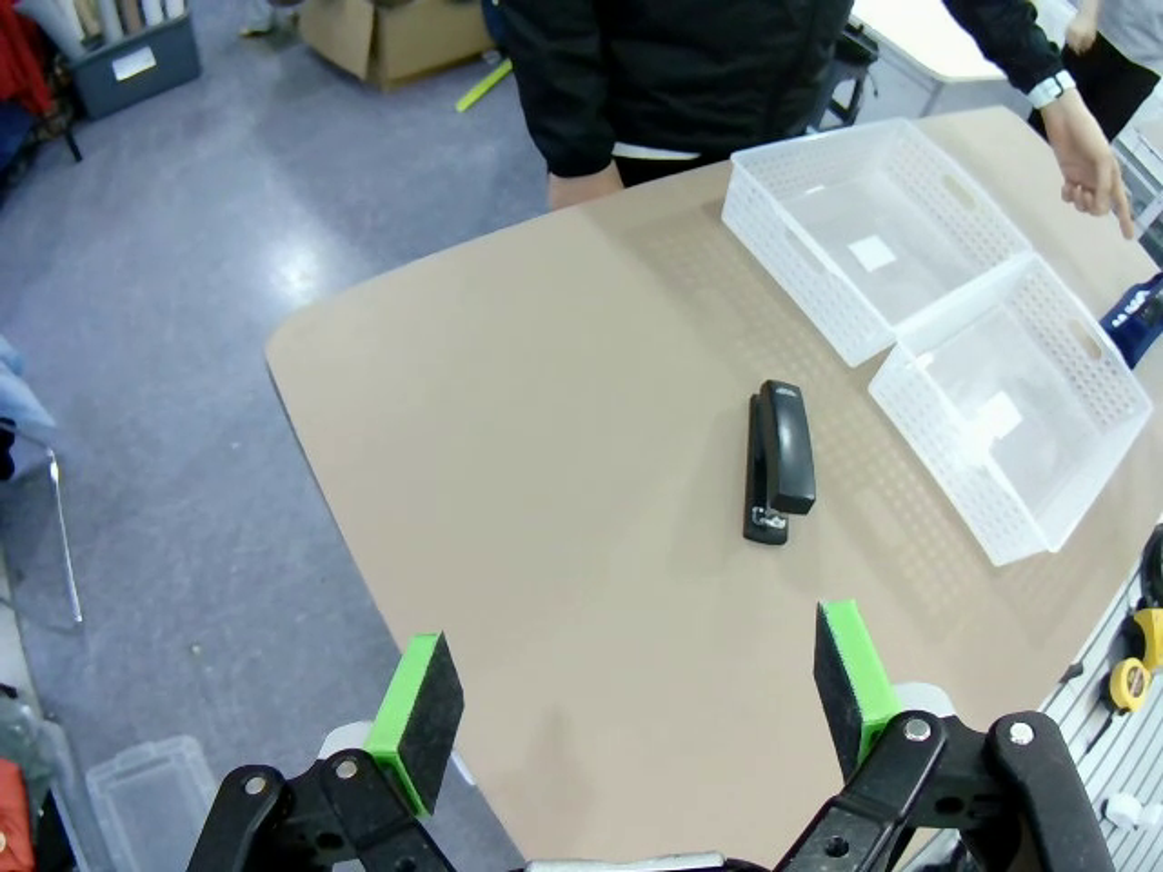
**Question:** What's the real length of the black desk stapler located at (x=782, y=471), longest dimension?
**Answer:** 11.7 centimeters.

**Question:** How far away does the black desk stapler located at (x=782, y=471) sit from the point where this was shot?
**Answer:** 42.1 centimeters.

